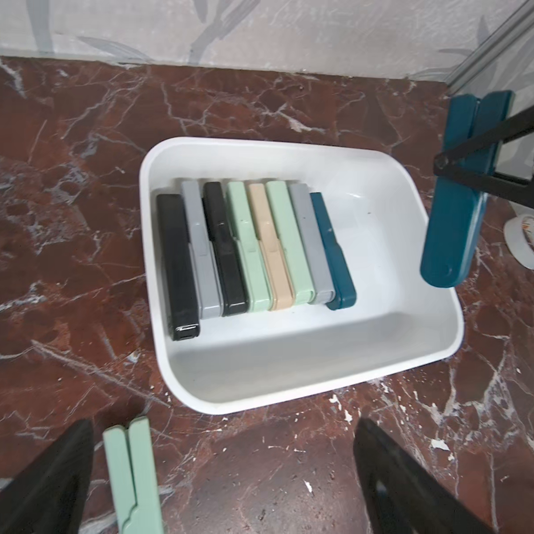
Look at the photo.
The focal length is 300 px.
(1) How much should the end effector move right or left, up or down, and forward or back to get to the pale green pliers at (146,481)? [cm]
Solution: left 6.3 centimetres, down 17.3 centimetres, forward 8.3 centimetres
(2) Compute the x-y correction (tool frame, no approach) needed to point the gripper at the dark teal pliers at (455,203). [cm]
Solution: right 18.5 centimetres, up 2.2 centimetres
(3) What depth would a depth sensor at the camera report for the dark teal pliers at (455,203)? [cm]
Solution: about 23.9 centimetres
